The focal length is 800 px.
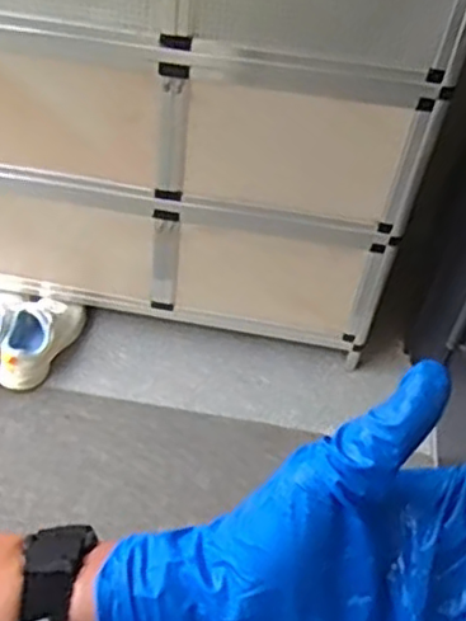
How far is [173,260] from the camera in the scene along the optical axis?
1515 millimetres

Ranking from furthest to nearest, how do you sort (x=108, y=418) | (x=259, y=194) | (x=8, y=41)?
(x=108, y=418) → (x=259, y=194) → (x=8, y=41)

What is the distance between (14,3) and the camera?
3.816ft

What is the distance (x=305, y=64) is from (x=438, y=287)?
56.8cm

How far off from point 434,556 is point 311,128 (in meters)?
1.044

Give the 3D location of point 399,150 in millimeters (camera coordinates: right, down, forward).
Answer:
(259, -250, 1264)

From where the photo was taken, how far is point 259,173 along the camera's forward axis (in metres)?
1.340

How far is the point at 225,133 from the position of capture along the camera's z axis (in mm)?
1290

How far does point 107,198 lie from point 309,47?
46.9 cm

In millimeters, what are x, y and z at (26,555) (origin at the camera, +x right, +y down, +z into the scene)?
(-78, 92, 298)

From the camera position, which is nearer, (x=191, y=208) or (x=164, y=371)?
(x=191, y=208)

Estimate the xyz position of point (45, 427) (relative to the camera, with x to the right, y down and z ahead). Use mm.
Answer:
(-359, 223, 1509)

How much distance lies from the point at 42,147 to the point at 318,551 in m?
1.202

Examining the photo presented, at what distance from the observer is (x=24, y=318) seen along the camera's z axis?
5.256 feet

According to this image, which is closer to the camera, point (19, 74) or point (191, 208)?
point (19, 74)

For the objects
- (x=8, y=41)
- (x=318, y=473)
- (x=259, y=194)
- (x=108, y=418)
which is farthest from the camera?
(x=108, y=418)

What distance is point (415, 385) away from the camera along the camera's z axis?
271 millimetres

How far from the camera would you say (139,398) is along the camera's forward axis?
5.264 feet

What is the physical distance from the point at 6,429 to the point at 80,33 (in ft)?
2.458

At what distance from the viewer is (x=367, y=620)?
28.7cm

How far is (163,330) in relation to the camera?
168.9 cm

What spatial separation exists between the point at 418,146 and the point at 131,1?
486 millimetres

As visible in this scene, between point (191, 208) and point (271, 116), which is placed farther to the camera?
point (191, 208)
